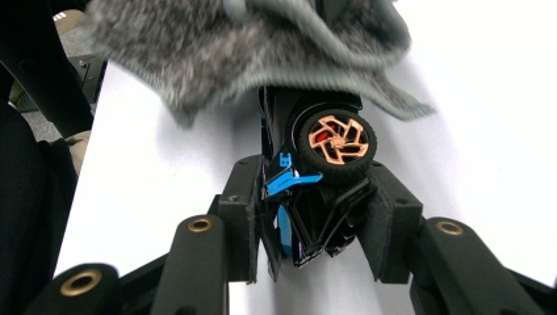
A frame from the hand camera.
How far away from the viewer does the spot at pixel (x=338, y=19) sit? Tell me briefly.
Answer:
Seen from the camera, the spot at pixel (x=338, y=19) lies at a depth of 94 mm.
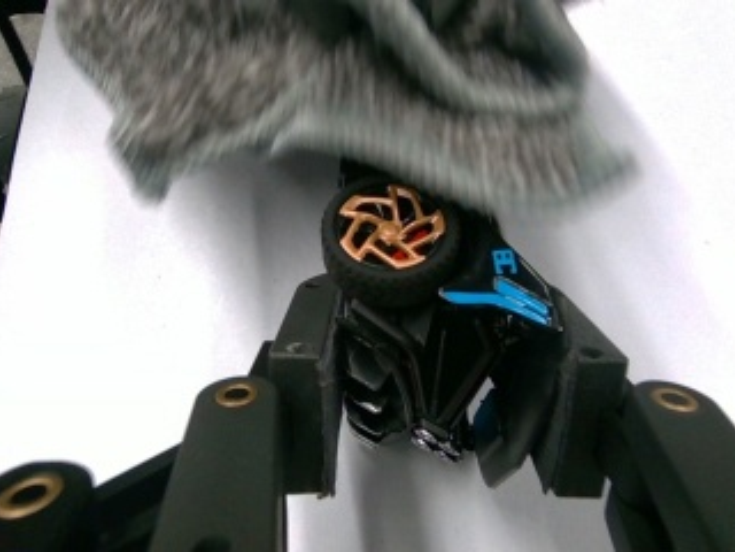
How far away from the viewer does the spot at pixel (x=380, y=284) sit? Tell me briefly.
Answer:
Seen from the camera, the spot at pixel (x=380, y=284) lies at a depth of 78 mm.
